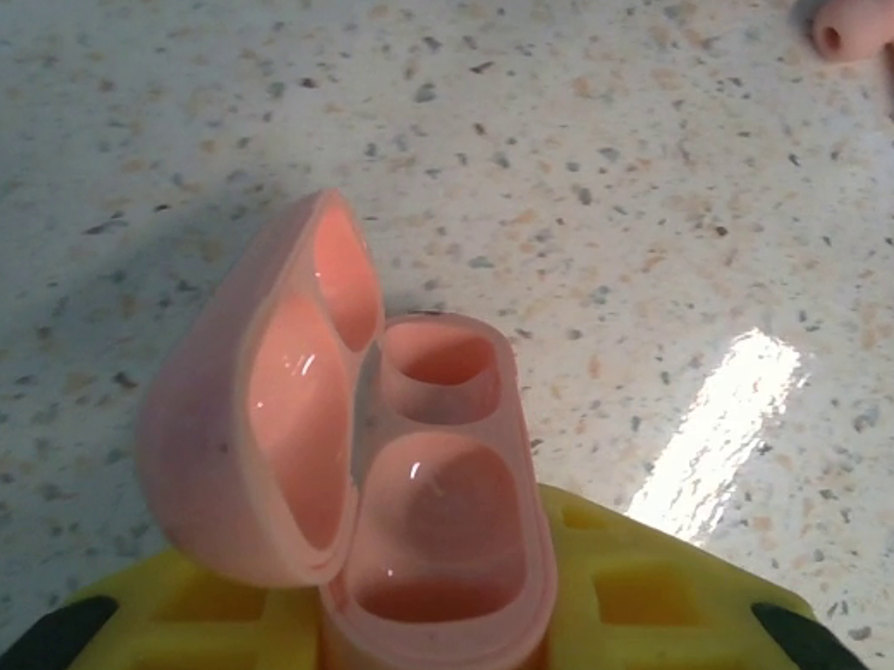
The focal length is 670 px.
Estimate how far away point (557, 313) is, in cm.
11.9
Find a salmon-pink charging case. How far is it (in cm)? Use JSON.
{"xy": [336, 447], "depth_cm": 6.9}
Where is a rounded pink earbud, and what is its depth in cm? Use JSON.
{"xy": [886, 7], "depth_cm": 12.4}
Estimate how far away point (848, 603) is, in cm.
11.8
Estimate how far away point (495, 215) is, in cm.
12.0
